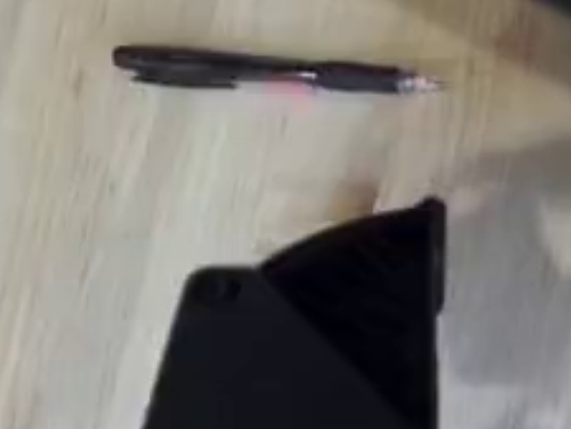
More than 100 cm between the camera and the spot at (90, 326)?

No

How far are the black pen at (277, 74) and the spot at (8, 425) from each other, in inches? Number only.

7.7

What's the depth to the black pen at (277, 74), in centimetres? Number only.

38.3

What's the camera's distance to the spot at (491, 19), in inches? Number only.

14.0

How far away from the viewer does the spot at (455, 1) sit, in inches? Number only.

14.2

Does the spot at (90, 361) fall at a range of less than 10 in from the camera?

No

